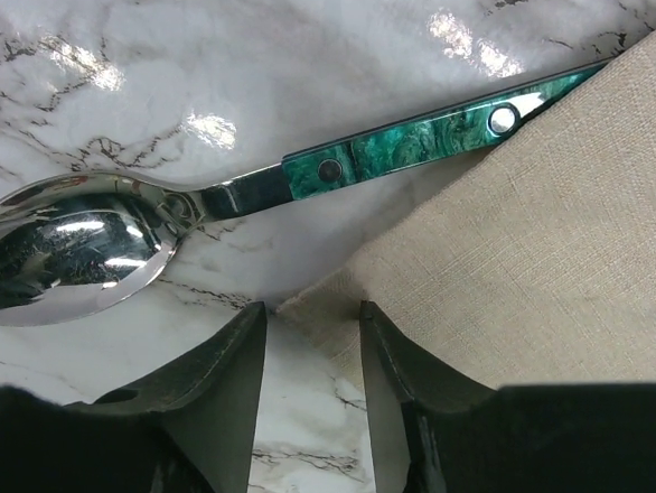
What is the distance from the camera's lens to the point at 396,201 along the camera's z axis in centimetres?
13.3

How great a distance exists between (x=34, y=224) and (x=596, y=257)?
0.166 meters

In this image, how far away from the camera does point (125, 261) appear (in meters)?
0.121

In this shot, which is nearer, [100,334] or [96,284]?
[96,284]

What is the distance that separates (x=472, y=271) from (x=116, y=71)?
12.0cm

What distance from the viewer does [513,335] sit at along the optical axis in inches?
6.20

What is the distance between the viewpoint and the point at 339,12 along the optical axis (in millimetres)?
109

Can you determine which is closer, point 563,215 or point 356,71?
point 356,71

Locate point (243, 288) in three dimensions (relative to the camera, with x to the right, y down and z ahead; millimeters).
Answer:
(-28, 14, 148)

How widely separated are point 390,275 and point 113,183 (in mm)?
87

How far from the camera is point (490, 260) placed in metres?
0.143

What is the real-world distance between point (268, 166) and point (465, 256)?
68 millimetres

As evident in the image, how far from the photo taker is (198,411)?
0.238 ft

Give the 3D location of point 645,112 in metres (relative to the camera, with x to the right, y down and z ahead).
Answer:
(0.086, -0.036, 0.118)

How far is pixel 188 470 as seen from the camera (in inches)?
2.66

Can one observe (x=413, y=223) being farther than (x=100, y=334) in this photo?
No

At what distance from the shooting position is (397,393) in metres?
0.075

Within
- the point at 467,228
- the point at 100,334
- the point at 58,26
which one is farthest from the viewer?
the point at 100,334

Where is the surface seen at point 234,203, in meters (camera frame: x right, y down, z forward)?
(-0.026, -0.012, 0.124)

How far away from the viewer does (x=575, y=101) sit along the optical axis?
0.112m

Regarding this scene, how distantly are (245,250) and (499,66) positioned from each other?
9.0cm

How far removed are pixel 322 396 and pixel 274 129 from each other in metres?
0.104

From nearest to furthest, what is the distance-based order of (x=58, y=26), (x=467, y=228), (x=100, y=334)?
(x=58, y=26)
(x=467, y=228)
(x=100, y=334)
